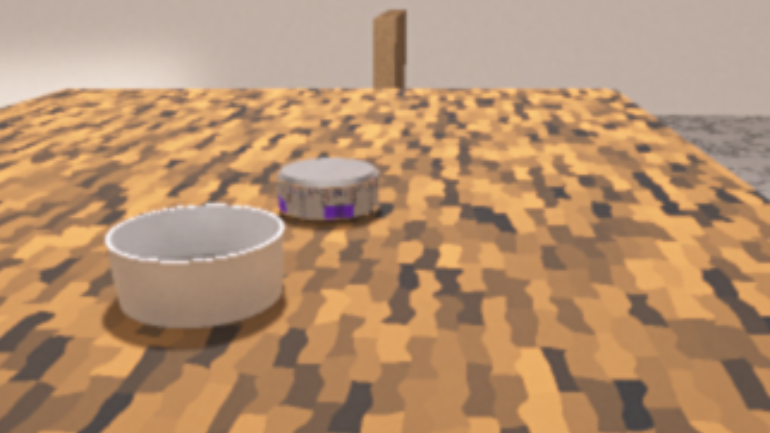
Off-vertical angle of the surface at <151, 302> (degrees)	5 deg
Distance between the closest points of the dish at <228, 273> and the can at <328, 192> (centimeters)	9.3 cm
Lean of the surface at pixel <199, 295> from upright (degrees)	4 deg
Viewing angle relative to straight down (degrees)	72 deg
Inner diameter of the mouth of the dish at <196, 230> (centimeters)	10.3 cm
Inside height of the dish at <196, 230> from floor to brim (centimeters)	3.5 cm
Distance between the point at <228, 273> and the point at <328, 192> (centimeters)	18.4 cm
